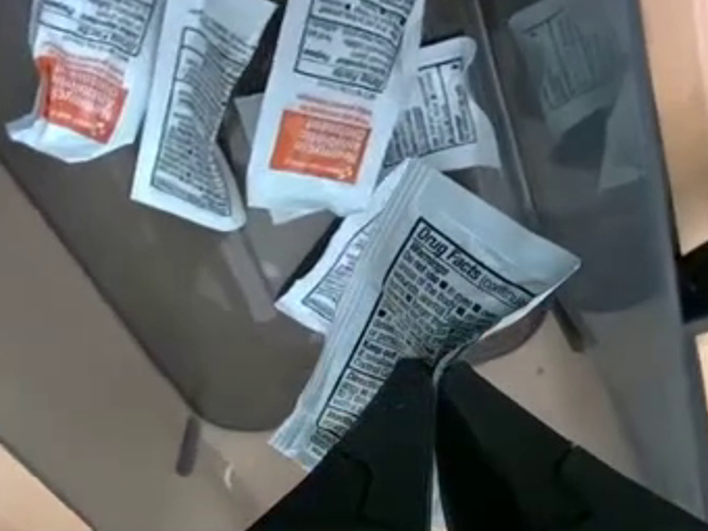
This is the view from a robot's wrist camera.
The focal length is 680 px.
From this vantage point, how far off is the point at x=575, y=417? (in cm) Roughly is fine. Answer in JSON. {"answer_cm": 24}
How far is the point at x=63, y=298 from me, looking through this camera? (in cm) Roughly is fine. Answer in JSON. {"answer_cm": 20}
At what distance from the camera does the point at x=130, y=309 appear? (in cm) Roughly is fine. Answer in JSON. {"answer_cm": 20}
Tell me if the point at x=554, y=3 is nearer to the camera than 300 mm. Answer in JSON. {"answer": true}
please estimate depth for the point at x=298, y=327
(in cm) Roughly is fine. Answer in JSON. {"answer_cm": 21}
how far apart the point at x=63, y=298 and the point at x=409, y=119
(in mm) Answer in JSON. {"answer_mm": 111}
